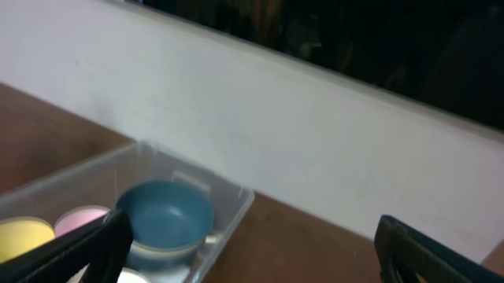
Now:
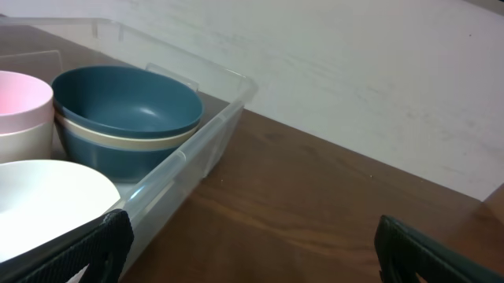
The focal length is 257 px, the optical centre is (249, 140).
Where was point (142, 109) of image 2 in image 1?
[171, 211]
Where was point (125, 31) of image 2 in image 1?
[158, 128]
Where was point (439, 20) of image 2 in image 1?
[401, 132]
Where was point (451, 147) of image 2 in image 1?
[427, 229]
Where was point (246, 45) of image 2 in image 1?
[251, 144]
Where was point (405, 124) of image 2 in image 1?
[385, 208]
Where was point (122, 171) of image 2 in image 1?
[158, 271]
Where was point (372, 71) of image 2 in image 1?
[353, 167]
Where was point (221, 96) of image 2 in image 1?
[232, 179]
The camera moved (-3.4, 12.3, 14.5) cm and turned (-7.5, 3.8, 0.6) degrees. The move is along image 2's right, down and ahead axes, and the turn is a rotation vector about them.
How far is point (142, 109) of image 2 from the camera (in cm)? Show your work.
Match in image 1: (171, 211)
Lens distortion: small
With the camera's turn undone = (171, 211) rotated by (7.5, -3.8, -0.6) degrees = (155, 178)
Shift in y = 178 - 109 = 69 px
Pixels from centre = 178 - 140 = 38 px
Depth = (focal length * move down - pixels from centre * move ahead) / shift = (257 * 12.3 - 38 * 14.5) / 69 = (3161.1 - 551) / 69 = 2610.1 / 69 = 37.8 cm
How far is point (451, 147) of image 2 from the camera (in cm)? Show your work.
Match in image 1: (427, 229)
Lens distortion: small
With the camera's turn undone = (427, 229) rotated by (7.5, -3.8, -0.6) degrees = (398, 188)
Shift in x = 398 - 451 = -53 px
Pixels from centre = 398 - 249 = 149 px
Depth = (focal length * move right - pixels from centre * move ahead) / shift = (257 * (-3.4) - 149 * 14.5) / (-53) = (-873.8 - 2160.5) / (-53) = -3034.3 / (-53) = 57.3 cm
